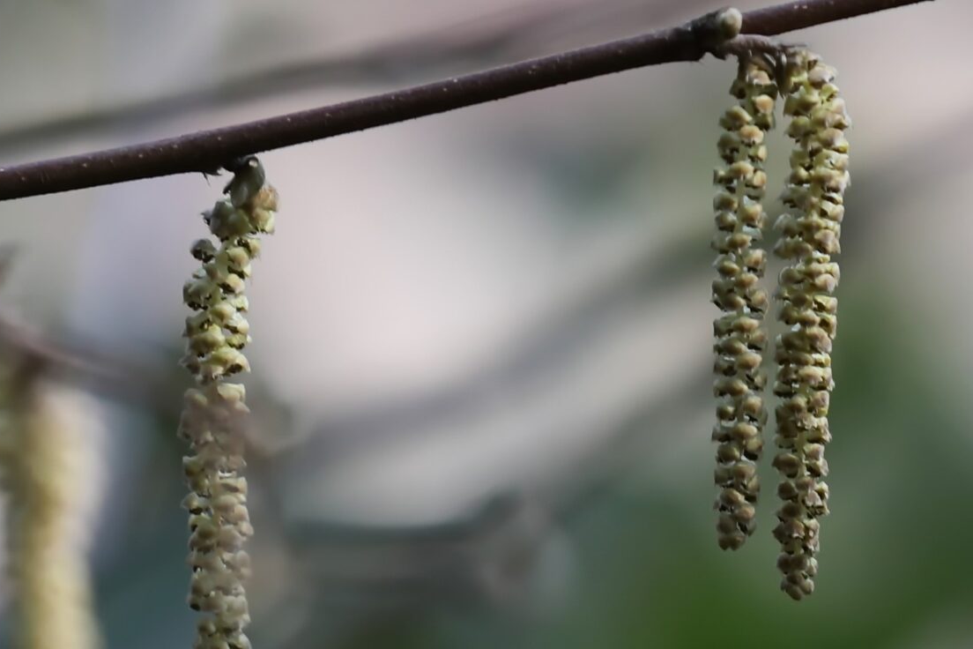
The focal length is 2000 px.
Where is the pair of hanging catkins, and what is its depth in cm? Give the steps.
Location: (795, 302)
Opposite edges: (782, 50), (782, 586)
Apparent span = 586 - 50 = 536 px
Real span ≈ 5.9 cm
Distance = focal length × real span / apparent span = 2000 × 5.9 / 536 = 22.0 cm
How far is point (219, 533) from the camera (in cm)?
21.5
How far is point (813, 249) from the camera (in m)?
0.218
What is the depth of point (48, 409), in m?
0.192
